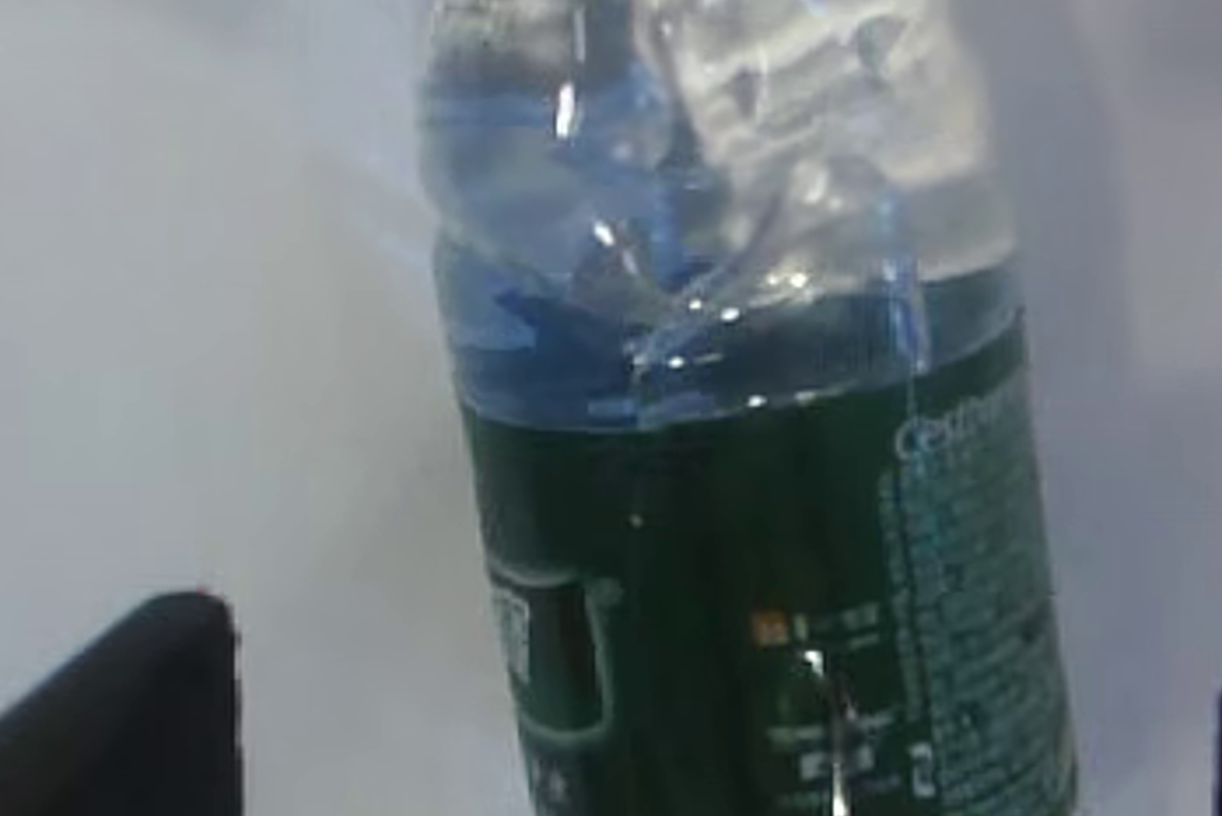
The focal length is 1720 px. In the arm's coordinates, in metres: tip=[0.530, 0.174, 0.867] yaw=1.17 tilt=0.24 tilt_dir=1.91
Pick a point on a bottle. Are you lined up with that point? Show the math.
Bottle: pixel (726, 281)
Spot straight below the gripper: (653, 515)
Offset right in the image ≈ 0.008 m
Offset up in the image ≈ 0.021 m
Image right, in the arm's axes = (cos(yaw), sin(yaw)) = (cos(1.17), sin(1.17)) = (0.390, 0.921)
Image up, in the arm's axes = (-sin(yaw), cos(yaw)) = (-0.921, 0.390)
Move = offset right × image right + offset up × image up = 0.008 × (0.390, 0.921) + 0.021 × (-0.921, 0.390) = (-0.016, 0.016) m
Goal = tip + move = (0.530, 0.174) + (-0.016, 0.016) = (0.514, 0.190) m
Length of the move = √((-0.016)² + 0.016²) = 0.023 m
Lined up (within 0.02 m)? 0.023 ≥ 0.02, so no
